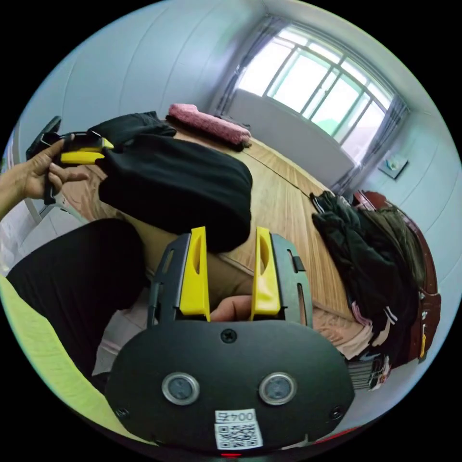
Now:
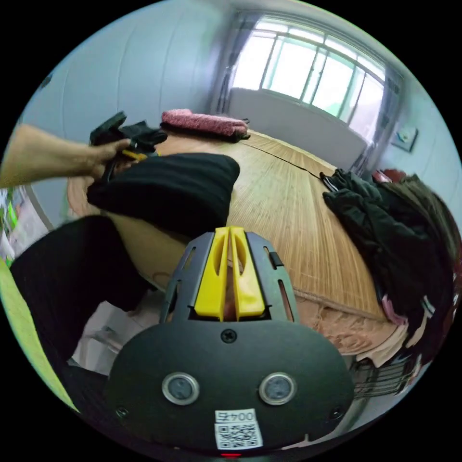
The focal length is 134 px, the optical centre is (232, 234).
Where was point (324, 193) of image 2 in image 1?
[313, 214]
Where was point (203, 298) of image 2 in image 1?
moved
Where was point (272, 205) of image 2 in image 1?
[277, 226]
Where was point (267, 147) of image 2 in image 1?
[266, 159]
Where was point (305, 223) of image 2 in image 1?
[300, 243]
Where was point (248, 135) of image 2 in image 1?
[250, 143]
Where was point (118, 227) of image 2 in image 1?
[140, 234]
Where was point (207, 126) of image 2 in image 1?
[216, 130]
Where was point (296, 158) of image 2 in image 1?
[290, 173]
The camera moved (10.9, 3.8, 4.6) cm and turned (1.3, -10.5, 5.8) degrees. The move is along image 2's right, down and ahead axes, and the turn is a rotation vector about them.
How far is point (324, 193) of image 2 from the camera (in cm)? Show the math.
Same point in image 1: (313, 214)
Lens distortion: too large to triangulate
Estimated depth ~ 46.5 cm
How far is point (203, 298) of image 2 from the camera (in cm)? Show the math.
Same point in image 1: it moved, so can't triangulate
Estimated depth ~ 6.5 cm
